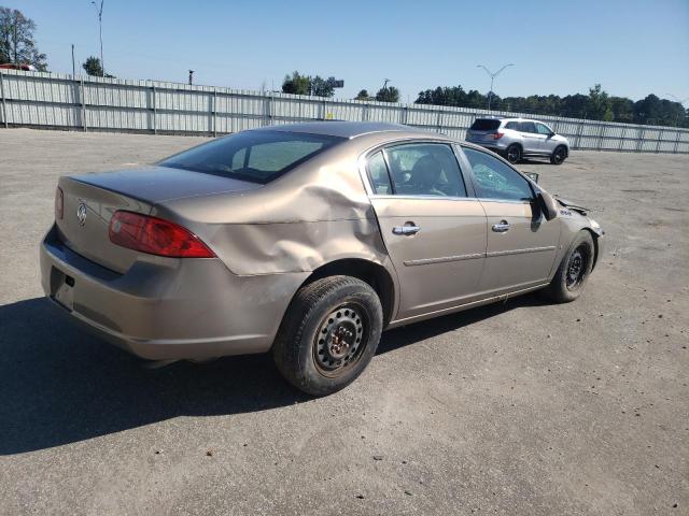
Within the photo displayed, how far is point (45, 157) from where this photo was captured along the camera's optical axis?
14.0m

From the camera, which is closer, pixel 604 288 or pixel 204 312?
pixel 204 312

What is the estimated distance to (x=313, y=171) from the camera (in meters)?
3.15

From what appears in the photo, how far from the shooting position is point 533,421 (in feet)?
10.5

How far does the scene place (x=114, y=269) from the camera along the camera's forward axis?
9.04 feet

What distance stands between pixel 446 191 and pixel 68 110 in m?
26.8

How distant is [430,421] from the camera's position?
10.2 feet

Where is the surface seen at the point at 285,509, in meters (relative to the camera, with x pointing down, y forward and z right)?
(1.07, 2.33, -0.25)

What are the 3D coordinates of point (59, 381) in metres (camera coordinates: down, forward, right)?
(0.72, 3.20, -1.67)

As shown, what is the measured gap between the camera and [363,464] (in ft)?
8.75

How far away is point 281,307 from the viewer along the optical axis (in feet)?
9.57

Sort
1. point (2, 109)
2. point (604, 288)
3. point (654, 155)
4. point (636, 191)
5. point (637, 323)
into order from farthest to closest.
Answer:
point (654, 155) → point (2, 109) → point (636, 191) → point (604, 288) → point (637, 323)

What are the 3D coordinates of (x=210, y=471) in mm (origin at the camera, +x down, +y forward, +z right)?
(991, 2531, -622)

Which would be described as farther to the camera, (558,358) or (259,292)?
(558,358)

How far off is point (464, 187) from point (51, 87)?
26.9 metres

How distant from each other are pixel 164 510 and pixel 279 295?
1128mm

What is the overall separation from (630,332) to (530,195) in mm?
1510

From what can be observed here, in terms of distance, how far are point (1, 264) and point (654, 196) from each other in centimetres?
1503

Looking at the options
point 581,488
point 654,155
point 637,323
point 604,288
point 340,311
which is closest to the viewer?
point 581,488

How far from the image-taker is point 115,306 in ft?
8.68

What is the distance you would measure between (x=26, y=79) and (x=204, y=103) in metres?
8.05

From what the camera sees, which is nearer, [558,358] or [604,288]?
[558,358]

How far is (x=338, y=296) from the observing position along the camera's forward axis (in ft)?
10.1
